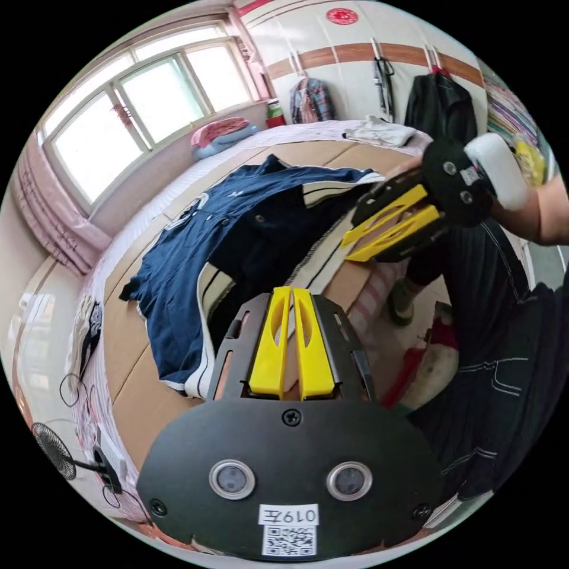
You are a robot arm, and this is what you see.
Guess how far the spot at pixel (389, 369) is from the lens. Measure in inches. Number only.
32.1
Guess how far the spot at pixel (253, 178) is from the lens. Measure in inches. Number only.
25.6
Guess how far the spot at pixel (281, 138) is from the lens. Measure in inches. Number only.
42.6
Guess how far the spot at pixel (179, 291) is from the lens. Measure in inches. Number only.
15.5
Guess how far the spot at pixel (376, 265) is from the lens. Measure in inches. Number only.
11.9
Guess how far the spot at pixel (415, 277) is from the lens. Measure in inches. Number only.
25.5
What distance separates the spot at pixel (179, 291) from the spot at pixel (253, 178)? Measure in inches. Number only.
22.9
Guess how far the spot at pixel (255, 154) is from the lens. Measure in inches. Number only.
37.4
